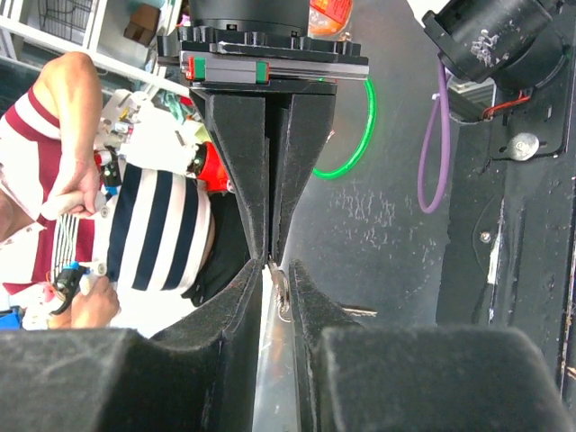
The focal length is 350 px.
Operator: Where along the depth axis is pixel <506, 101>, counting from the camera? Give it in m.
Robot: Its depth is about 0.385 meters.
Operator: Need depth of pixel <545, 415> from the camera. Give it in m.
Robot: I'd estimate 0.029 meters.
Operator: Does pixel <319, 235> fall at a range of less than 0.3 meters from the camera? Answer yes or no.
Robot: No
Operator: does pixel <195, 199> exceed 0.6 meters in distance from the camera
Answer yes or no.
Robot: Yes
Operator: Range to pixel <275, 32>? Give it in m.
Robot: Roughly 0.146 meters from the viewpoint.
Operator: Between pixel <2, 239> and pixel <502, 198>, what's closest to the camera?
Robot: Pixel <502, 198> is closer.
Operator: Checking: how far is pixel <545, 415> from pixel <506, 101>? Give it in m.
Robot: About 0.441 meters.
